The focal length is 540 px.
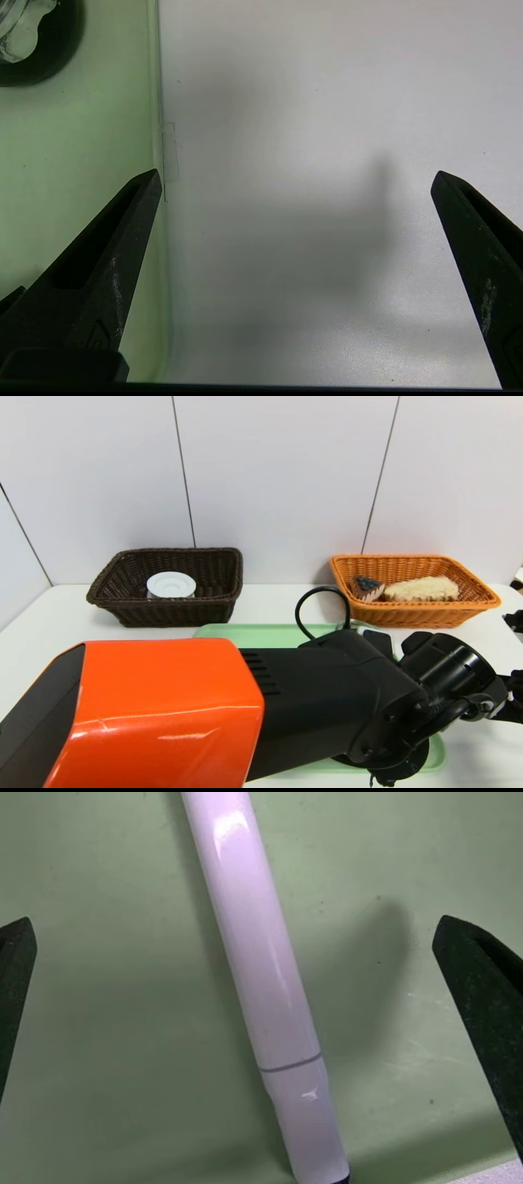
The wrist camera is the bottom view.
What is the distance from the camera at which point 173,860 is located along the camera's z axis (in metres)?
0.14

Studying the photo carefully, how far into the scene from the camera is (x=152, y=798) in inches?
5.32

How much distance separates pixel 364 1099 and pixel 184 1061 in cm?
5.0

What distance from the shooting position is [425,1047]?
0.15 m

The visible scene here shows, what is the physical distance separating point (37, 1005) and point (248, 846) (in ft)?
0.23

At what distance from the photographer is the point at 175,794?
13.6 centimetres

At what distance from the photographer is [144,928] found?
0.459 feet

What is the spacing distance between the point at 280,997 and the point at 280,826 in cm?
4.5

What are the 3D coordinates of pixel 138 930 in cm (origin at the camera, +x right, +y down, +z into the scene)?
(-3.3, -1.5, 14.0)

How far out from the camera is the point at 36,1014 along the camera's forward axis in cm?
14.0

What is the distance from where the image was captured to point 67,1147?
0.480 feet

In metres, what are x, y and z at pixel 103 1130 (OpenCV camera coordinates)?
(-0.044, 0.040, 0.147)

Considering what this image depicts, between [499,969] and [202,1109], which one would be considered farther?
[202,1109]

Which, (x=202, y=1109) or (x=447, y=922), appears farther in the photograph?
(x=202, y=1109)

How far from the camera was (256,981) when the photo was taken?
0.441 ft

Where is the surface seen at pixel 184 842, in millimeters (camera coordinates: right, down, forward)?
(-21, -38, 138)

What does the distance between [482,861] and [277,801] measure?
57 millimetres

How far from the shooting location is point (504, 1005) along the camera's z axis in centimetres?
10.0

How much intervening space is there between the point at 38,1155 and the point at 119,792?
0.10 metres

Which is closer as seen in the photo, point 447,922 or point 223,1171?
point 447,922
